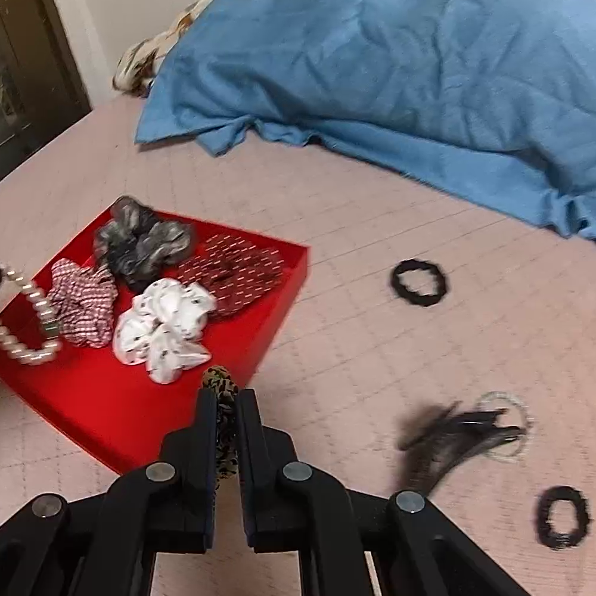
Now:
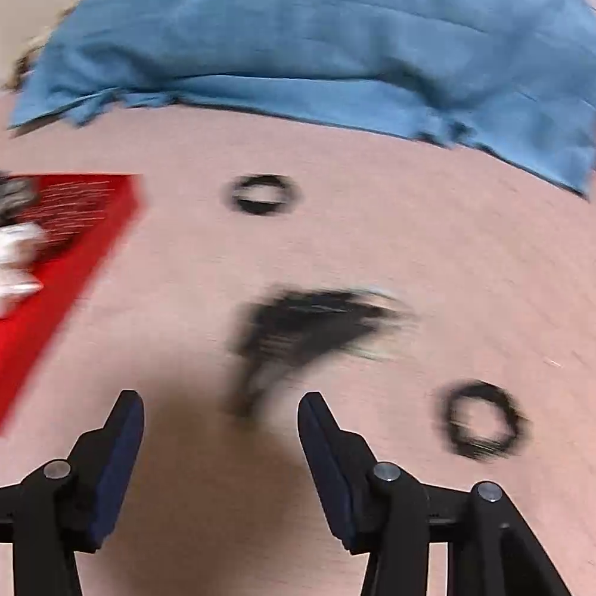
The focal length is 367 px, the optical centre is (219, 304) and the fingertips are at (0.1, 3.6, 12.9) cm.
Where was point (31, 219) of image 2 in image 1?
[195, 277]
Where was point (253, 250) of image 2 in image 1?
[413, 344]
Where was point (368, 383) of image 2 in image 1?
[492, 482]
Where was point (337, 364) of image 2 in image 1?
[473, 465]
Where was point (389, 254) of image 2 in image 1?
[519, 360]
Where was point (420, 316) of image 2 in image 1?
[535, 423]
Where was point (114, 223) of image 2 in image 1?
[287, 296]
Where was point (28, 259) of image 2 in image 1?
[199, 327]
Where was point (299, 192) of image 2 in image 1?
[450, 284]
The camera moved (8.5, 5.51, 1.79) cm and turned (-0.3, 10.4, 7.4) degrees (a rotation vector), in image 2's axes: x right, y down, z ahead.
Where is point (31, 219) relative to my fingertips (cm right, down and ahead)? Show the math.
Same point in image 1: (195, 277)
Lens distortion: too large to triangulate
Depth ~ 28.3 cm
Right of the camera ~ -16.4 cm
Down from the camera ~ -7.4 cm
From the fingertips = (right, down, depth) - fingertips = (-16.4, -7.4, 28.3) - (0.1, 3.6, 12.9) = (-16.5, -11.0, 15.4) cm
If I closed now, would that point be between the fingertips? no
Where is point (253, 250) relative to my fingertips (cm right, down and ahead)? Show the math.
Same point in image 1: (413, 344)
Lens distortion: too large to triangulate
Depth ~ 27.7 cm
Right of the camera = (x - centre x) * depth / focal length = (253 - 219) * 27.7 / 367 = 2.6 cm
Down from the camera = (y - centre y) * depth / focal length = (250 - 304) * 27.7 / 367 = -4.1 cm
From the fingertips = (right, down, depth) - fingertips = (2.6, -4.1, 27.7) - (0.1, 3.6, 12.9) = (2.5, -7.7, 14.8) cm
If I closed now, would that point be between the fingertips? no
